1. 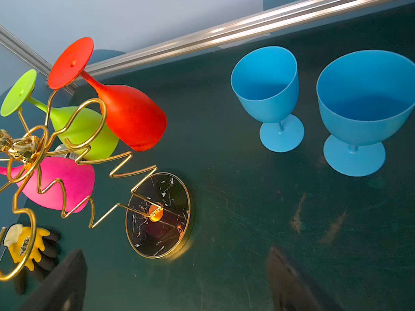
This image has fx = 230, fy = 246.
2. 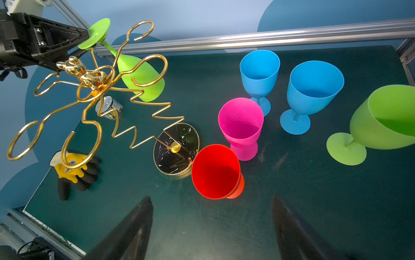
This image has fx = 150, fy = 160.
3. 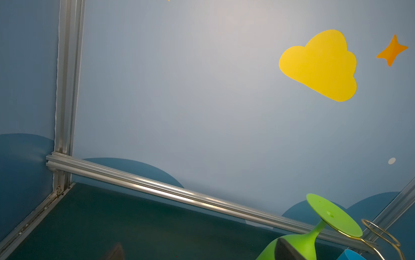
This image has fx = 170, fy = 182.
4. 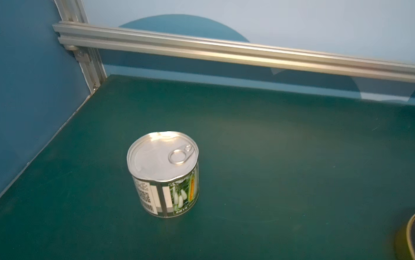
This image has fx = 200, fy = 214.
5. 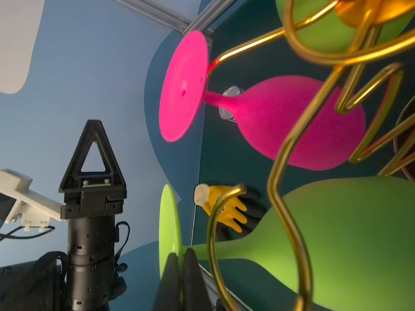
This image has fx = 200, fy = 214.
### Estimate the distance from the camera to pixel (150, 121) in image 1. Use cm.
Around 34.1 cm

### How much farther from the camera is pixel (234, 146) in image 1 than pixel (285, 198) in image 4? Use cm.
23.1 cm

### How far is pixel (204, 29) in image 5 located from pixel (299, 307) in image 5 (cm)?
Around 74.5 cm

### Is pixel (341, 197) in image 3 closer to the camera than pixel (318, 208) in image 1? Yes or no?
No

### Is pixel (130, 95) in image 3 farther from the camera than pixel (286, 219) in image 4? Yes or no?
Yes

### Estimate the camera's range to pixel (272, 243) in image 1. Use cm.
Around 39.1 cm

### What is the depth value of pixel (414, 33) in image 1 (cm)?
Around 42.3 cm

